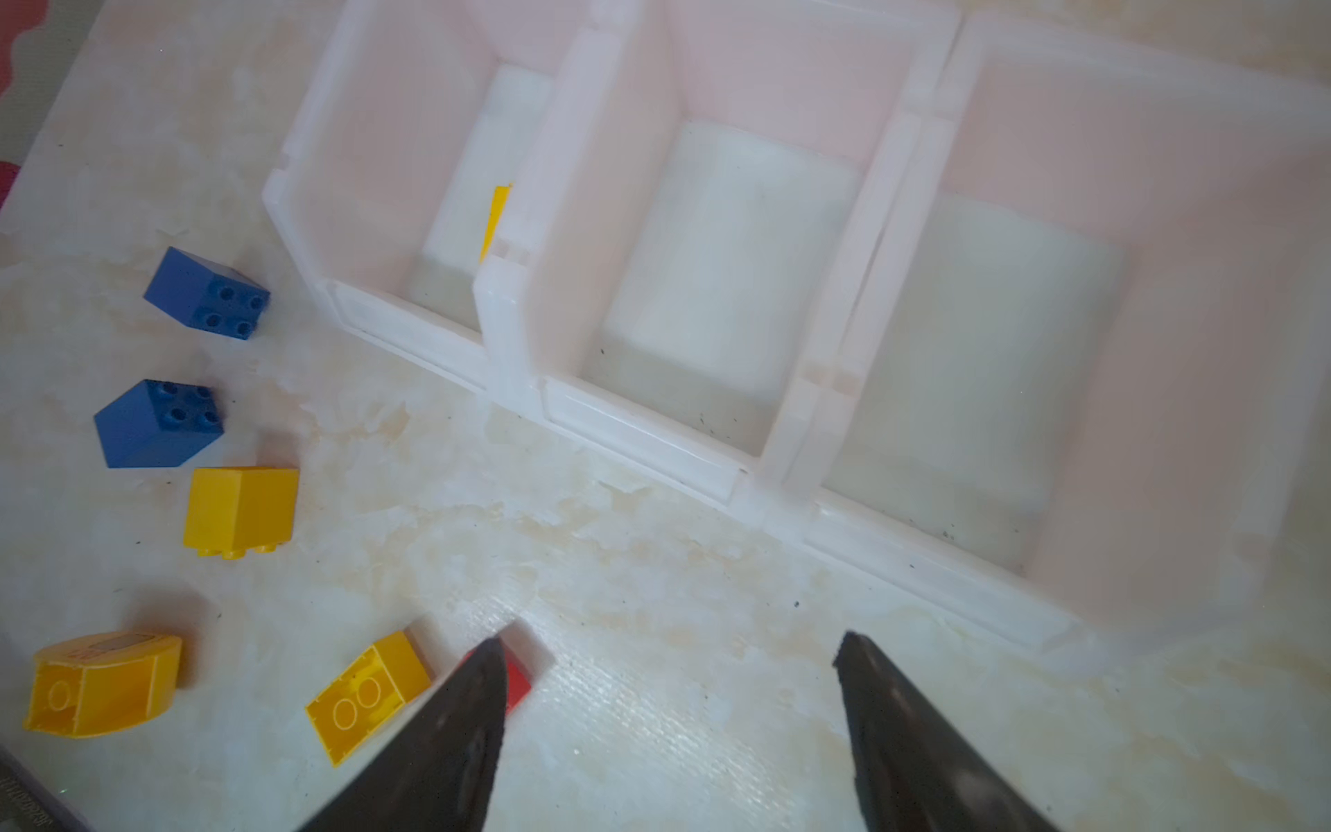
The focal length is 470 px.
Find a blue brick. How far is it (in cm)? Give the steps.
Position in the image: (163, 420)
Endpoints: (146, 380), (171, 467)
Apparent size = sqrt((171 - 146)^2 + (467 - 380)^2) = 91 px
Actual size ≈ 5.2 cm
Distance from the camera = focal length * actual size / apparent size = 470 * 5.2 / 91 = 26.9 cm
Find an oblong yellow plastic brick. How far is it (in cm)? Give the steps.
Position in the image: (385, 677)
Endpoints: (345, 672), (387, 720)
Apparent size = sqrt((387 - 345)^2 + (720 - 672)^2) = 64 px
Actual size ≈ 3.1 cm
Distance from the camera = focal length * actual size / apparent size = 470 * 3.1 / 64 = 22.8 cm
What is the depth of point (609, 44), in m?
0.175
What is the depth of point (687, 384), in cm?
23.4
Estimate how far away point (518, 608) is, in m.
0.240
